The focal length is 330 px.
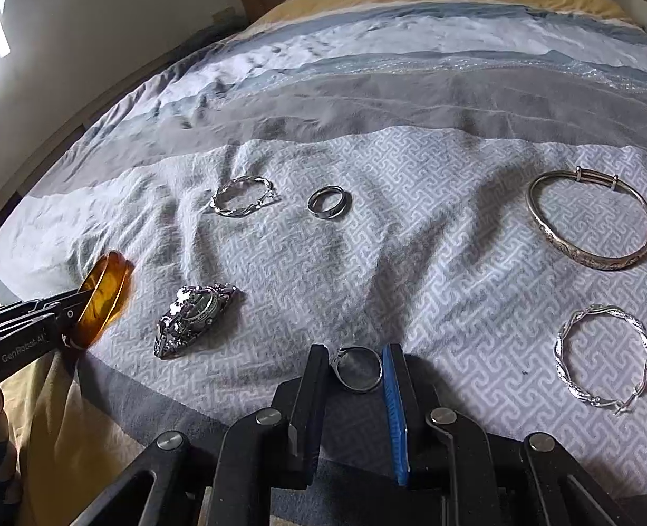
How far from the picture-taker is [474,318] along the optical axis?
10.1 cm

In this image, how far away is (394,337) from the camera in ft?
0.352

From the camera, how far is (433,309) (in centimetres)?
10.8

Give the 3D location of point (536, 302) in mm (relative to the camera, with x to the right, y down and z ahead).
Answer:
(74, 14, 95)

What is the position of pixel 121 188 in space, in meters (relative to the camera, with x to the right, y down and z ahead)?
(-0.209, -0.077, 0.282)

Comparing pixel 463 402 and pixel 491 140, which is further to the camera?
pixel 491 140

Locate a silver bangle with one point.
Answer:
(593, 221)

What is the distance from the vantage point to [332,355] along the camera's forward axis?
110 millimetres

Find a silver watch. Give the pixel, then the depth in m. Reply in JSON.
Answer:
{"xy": [195, 310], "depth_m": 0.140}

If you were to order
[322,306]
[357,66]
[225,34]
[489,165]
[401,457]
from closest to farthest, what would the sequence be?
[401,457] → [322,306] → [489,165] → [357,66] → [225,34]

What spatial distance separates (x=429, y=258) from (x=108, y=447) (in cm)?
16.2

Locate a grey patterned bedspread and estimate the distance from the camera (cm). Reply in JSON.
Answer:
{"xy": [427, 256], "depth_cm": 12.3}

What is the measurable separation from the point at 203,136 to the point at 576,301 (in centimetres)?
31.5

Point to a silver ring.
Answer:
[359, 369]

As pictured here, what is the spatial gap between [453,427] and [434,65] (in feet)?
1.088

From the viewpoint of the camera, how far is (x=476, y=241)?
0.392ft

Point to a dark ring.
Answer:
[329,201]

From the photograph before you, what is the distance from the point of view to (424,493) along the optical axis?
7.2cm

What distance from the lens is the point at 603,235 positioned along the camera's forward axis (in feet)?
0.328

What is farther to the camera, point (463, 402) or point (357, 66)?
point (357, 66)

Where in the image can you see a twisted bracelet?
(603, 355)

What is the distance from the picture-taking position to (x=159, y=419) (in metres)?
0.107

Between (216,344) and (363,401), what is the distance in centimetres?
6.4
